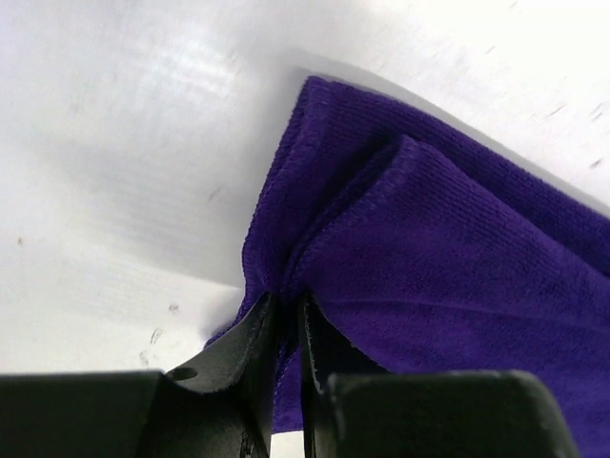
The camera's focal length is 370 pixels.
Depth estimate for the spot at pixel (5, 247), please. Reply in plain English.

Roughly 0.140 m from the viewpoint.

Estimate depth: the spot at pixel (88, 179). Reply in plain English.

I'd estimate 0.123 m.

From the camera, how far is the spot at pixel (60, 277)? Reply in plain English.

The camera is 0.149 m from the spot at pixel (60, 277).

Compute the depth of the spot at pixel (383, 334) in camera coordinates. Reply in plain English.

Its depth is about 0.164 m.

